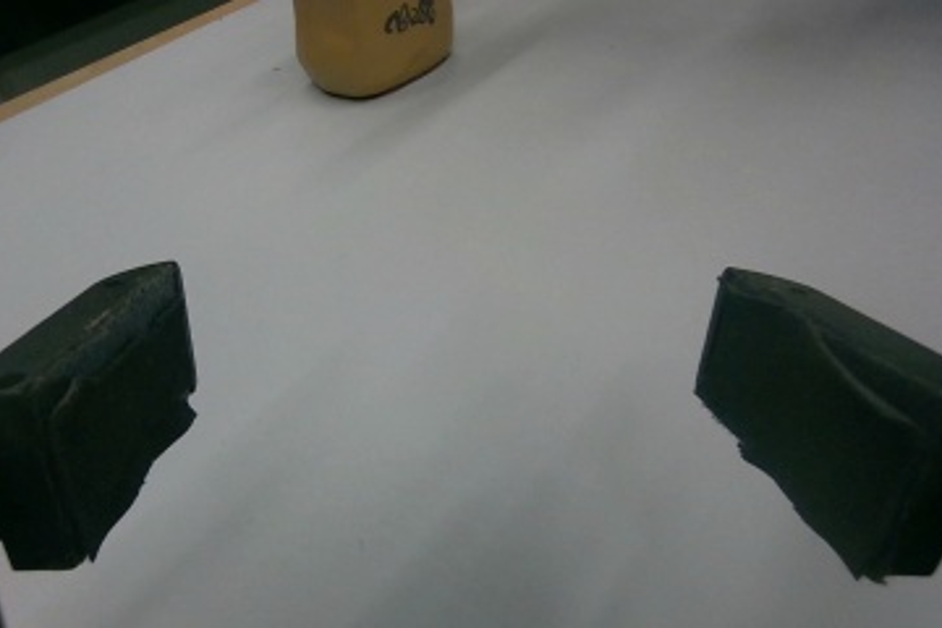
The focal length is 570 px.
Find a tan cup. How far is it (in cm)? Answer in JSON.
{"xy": [372, 43], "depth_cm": 27.0}
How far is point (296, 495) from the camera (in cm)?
14.4
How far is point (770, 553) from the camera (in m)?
0.118
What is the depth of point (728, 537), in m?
0.121
